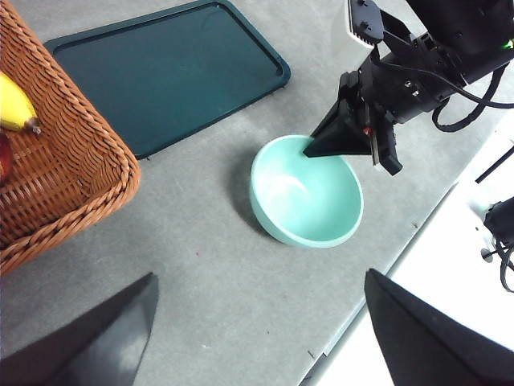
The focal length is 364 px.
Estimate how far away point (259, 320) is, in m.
0.34
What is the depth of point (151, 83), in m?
0.41
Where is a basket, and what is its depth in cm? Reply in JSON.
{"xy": [65, 160], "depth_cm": 32.7}
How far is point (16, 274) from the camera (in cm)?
28.6
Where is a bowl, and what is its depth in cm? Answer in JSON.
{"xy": [305, 191], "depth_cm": 42.4}
